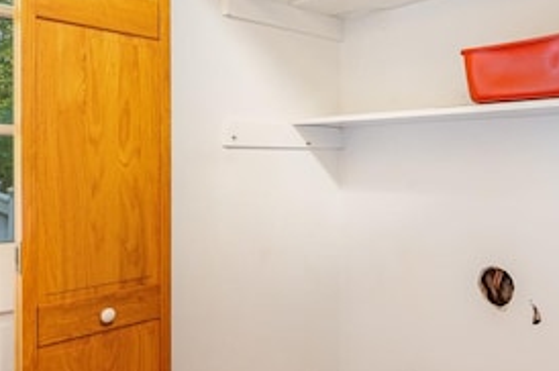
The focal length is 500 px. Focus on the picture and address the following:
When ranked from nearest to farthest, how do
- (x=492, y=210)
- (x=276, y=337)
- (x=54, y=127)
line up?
(x=54, y=127), (x=492, y=210), (x=276, y=337)

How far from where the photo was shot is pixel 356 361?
2.19 meters

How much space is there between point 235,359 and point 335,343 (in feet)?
1.75

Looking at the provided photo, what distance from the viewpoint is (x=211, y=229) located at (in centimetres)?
182

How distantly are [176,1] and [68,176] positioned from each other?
2.52 ft

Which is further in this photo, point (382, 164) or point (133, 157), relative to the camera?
point (382, 164)

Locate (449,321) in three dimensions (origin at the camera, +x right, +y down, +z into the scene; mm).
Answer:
(635, 496, 1836)

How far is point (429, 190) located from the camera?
1871mm

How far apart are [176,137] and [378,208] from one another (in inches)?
34.4

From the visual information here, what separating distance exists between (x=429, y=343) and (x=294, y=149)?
0.91m

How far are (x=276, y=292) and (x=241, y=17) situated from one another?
3.51 feet

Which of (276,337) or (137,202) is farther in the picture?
(276,337)

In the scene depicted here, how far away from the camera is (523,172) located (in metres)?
1.60

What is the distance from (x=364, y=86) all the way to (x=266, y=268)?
854 millimetres

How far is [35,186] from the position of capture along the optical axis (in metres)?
1.20

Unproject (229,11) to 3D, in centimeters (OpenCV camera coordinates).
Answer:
(-17, -64, 180)

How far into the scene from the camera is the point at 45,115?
121cm

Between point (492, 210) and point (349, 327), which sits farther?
point (349, 327)

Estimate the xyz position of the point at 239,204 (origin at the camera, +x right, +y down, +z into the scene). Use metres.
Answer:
(-0.14, 0.07, 1.89)

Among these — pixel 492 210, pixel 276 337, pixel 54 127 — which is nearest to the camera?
pixel 54 127

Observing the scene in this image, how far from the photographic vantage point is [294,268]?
2.07 metres

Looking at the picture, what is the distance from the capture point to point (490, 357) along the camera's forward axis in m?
1.72

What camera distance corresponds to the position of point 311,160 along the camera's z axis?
2086mm
